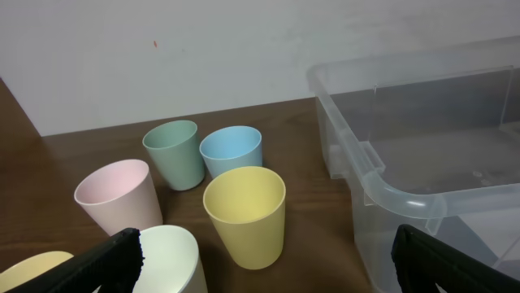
Question: How far past the fingertips, in the pointing direction, is the yellow cup at (x=244, y=194)?
Answer: 0.162 metres

Question: Forward distance along the tool axis, fingertips to the container at (x=419, y=108)?
Answer: 0.310 metres

Question: How far is the yellow cup at (x=244, y=194) laterally from where the fingertips are?
Answer: left 0.018 metres

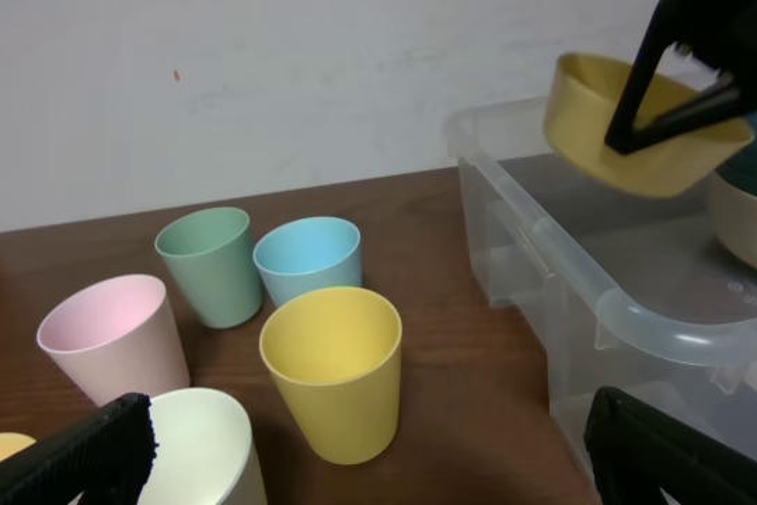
Question: How far past the fingertips, in the pointing direction, is the container at (x=667, y=323)?
Answer: 0.052 metres

Question: Forward distance along the tool axis, fingertips to the yellow cup at (x=331, y=335)?
Answer: 0.162 metres

Question: How far is the container at (x=667, y=323) laterally from where the fingertips are?
Answer: right 0.101 metres

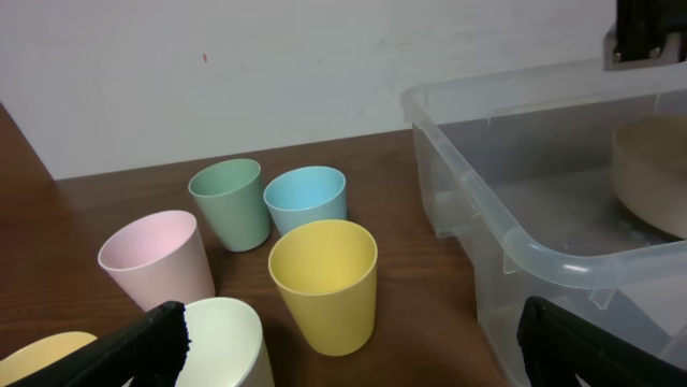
Question: How far past the fingertips, in the pointing direction, is the beige bowl at (x=649, y=177)?
Answer: 0.212 metres

Question: Forward distance along the tool axis, fingertips to the container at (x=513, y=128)?
Answer: 0.305 metres

Question: How far is the beige bowl at (x=649, y=177) laterally from where the fingertips are?
Answer: right 0.271 metres

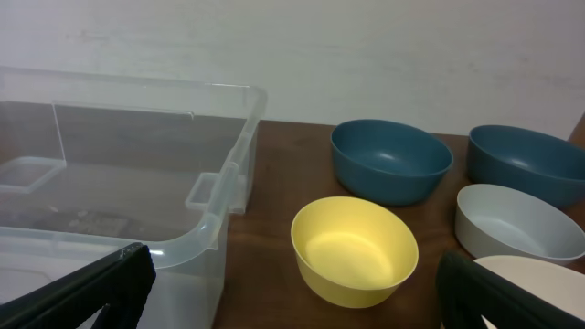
Question: How far past the fingertips, in the pointing direction, is the dark blue bowl at (x=393, y=161)?
Answer: 0.375 metres

Question: Forward distance along the tool axis, fingertips to the yellow bowl at (x=354, y=242)?
Answer: 0.193 metres

Question: How far is the dark blue bowl at (x=393, y=161) laterally from where the fingertips are?
Answer: right 0.168 metres

